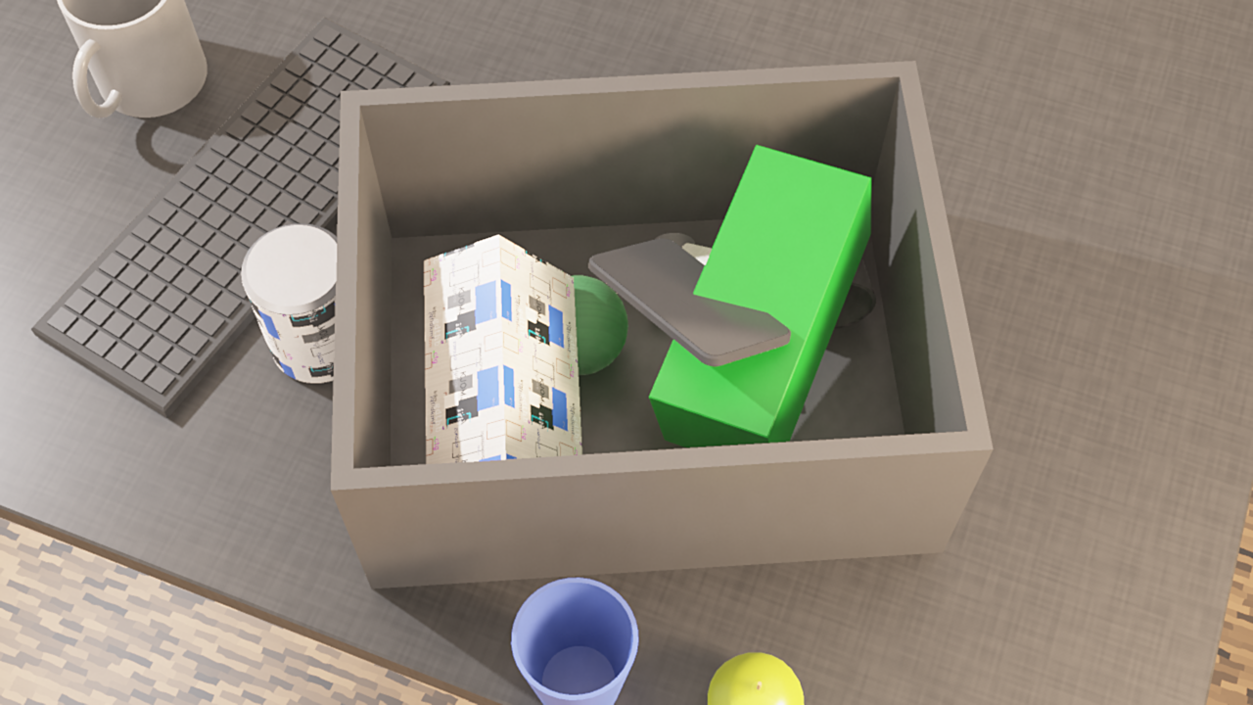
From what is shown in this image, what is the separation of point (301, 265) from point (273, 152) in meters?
0.197

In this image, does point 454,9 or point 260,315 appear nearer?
point 260,315

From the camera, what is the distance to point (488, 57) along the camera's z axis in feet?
4.274

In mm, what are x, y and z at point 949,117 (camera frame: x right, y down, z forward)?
(264, -192, 1273)

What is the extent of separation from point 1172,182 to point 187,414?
2.582 feet

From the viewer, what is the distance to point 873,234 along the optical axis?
3.946ft

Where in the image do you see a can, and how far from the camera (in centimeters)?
(296, 298), 106.2 centimeters

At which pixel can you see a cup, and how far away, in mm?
(575, 642), 1049 mm

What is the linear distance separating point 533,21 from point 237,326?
0.373 meters

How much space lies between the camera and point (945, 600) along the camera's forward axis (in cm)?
107.4

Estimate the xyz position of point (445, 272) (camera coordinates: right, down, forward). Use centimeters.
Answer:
(-12.2, -5.4, 104.7)

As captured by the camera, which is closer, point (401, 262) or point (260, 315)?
point (260, 315)

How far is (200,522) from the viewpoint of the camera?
1.101 metres

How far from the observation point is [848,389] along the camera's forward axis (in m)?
1.149

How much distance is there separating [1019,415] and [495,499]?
0.416 metres

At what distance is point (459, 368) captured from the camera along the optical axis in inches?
39.99

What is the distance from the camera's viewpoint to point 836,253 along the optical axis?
3.354ft

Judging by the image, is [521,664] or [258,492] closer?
[521,664]

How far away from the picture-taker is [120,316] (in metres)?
1.162
